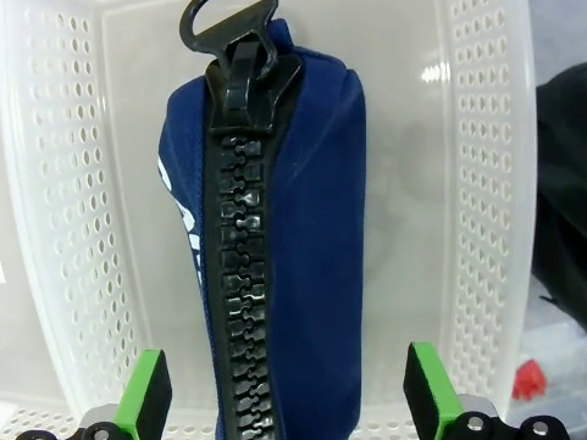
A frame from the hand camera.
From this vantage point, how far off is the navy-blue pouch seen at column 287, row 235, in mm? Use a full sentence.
Looking through the camera, the navy-blue pouch seen at column 287, row 235 is about 157 mm away.
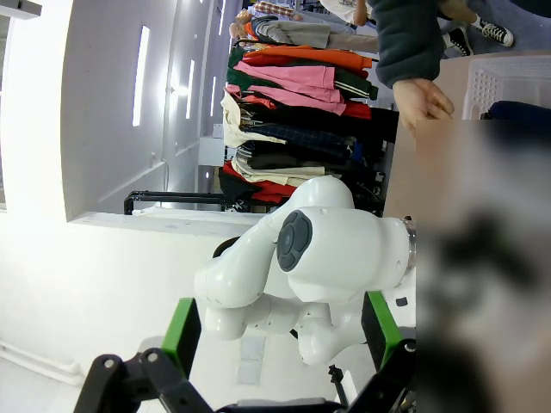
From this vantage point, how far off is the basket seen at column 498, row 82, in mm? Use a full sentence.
Looking through the camera, the basket seen at column 498, row 82 is about 427 mm away.
